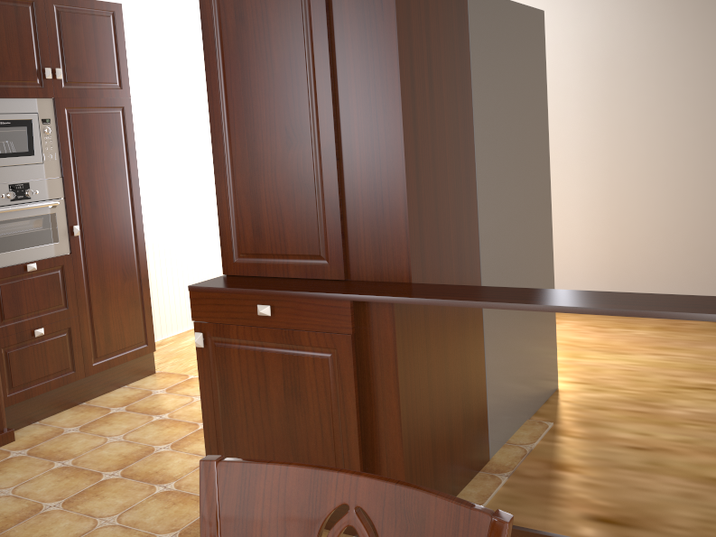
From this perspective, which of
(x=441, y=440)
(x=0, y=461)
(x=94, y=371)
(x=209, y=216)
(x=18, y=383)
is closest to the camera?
(x=441, y=440)

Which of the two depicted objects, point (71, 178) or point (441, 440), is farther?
point (71, 178)

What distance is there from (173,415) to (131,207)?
1182 mm

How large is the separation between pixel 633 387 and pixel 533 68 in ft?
5.13

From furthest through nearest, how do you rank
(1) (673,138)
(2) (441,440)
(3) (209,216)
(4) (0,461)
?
(3) (209,216), (1) (673,138), (4) (0,461), (2) (441,440)

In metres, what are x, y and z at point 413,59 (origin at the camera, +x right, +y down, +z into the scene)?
(0.17, -0.64, 2.42)

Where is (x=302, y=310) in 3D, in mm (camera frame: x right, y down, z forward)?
(-172, 126, 2452)

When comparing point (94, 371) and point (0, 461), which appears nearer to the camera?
point (0, 461)

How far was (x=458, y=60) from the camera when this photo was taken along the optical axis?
2.73m

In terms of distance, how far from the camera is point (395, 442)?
2444 millimetres

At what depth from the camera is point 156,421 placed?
3.72m

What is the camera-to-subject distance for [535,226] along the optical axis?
351 centimetres

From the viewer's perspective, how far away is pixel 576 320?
508cm

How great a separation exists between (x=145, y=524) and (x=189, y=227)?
3.02m

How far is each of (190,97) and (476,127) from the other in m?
3.09

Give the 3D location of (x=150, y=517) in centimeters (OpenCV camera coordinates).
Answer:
(-72, 86, 278)

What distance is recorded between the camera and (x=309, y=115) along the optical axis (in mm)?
2508

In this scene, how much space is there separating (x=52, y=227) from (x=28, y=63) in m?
0.78

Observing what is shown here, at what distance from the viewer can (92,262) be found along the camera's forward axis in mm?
4038

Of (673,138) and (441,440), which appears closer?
(441,440)

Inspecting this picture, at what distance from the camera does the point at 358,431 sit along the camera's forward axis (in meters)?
2.43

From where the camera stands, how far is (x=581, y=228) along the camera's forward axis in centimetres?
554

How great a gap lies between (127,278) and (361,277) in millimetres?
2111
